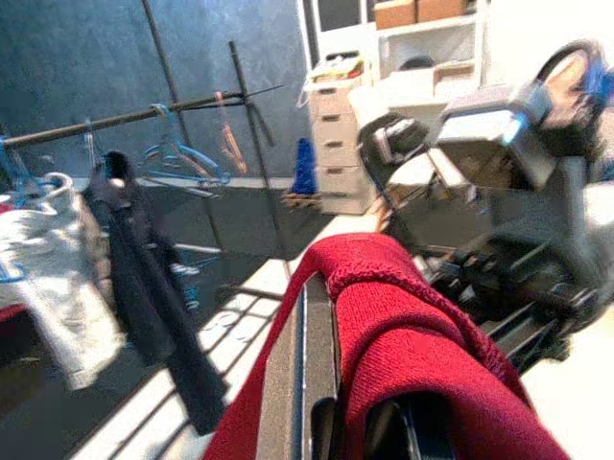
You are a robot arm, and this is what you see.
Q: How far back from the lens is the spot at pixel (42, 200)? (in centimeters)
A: approx. 65.0 cm
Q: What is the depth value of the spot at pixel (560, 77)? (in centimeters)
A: approx. 18.2 cm
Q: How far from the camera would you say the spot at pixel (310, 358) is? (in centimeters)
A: approx. 7.0 cm
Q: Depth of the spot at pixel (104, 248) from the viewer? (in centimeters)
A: approx. 77.7 cm
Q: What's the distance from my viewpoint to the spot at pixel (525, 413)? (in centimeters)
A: approx. 6.5 cm
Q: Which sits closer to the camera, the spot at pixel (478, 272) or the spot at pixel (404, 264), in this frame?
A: the spot at pixel (404, 264)
